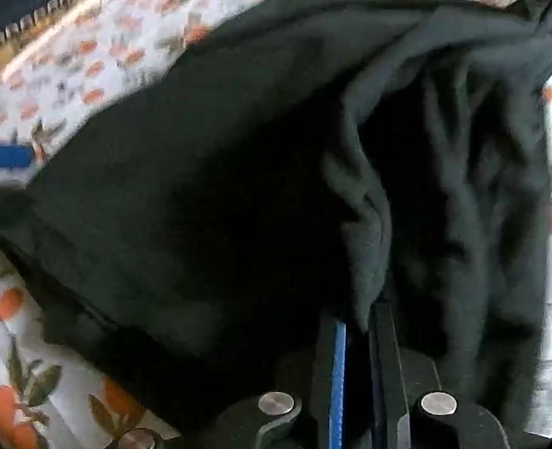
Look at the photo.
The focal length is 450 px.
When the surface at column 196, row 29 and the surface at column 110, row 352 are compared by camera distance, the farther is the surface at column 196, row 29.
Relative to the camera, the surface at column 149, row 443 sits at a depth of 0.07 metres.
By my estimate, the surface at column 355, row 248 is 0.13 metres from the camera.
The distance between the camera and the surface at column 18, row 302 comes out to 0.22 metres.
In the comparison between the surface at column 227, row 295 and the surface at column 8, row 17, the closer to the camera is the surface at column 227, row 295.
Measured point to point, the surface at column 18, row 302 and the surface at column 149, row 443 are 0.19 metres apart.
